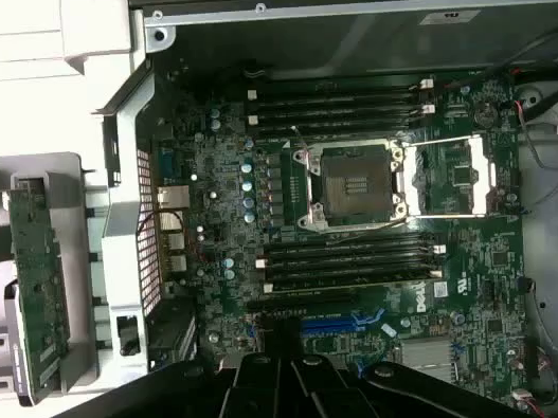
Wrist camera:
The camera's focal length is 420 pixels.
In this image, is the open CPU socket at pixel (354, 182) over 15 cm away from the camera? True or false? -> true
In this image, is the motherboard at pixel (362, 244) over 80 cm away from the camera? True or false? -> false
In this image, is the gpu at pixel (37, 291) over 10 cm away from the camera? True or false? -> true
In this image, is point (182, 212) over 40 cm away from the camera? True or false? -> false
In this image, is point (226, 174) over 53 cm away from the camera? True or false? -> false
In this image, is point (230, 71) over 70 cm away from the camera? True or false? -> false
